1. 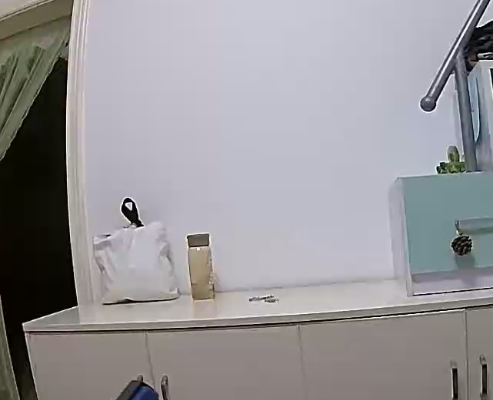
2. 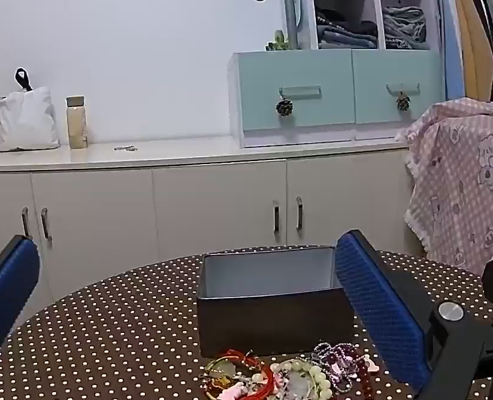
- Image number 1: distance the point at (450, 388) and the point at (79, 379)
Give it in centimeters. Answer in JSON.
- {"estimate_cm": 92}
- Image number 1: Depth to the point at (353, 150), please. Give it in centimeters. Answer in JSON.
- {"estimate_cm": 144}
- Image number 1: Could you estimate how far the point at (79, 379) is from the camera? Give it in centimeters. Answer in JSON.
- {"estimate_cm": 113}
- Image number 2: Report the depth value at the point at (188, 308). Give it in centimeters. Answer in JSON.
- {"estimate_cm": 41}
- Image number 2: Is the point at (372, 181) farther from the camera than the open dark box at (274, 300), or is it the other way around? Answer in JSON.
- {"estimate": "point at (372, 181)"}
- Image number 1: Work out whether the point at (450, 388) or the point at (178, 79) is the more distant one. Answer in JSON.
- {"estimate": "point at (178, 79)"}
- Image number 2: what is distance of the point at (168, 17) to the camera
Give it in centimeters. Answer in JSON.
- {"estimate_cm": 127}
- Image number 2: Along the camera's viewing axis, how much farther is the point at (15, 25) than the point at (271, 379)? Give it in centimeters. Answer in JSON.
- {"estimate_cm": 93}
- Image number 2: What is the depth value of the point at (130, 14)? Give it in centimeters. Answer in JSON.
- {"estimate_cm": 125}
